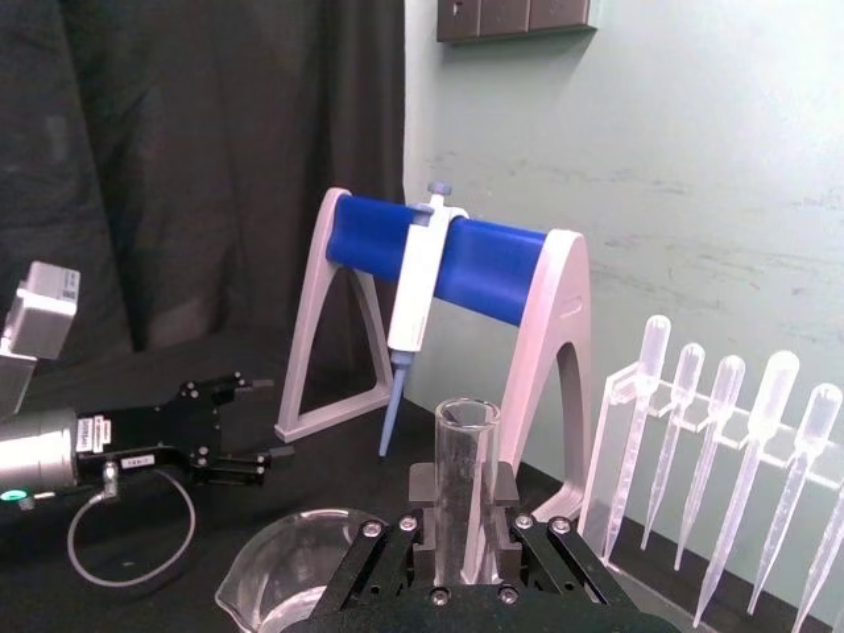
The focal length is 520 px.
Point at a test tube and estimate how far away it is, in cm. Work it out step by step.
Position in the image: (472, 511)
Edge pixels: (437, 491), (493, 491)
Size in pixels = 493 - 437 = 56 px
Real size ≈ 1.6 cm
Depth = focal length * real size / size in pixels = 520 * 1.6 / 56 = 14.9 cm
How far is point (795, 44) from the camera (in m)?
0.551
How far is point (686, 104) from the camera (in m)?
0.636
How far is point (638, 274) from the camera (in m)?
0.726
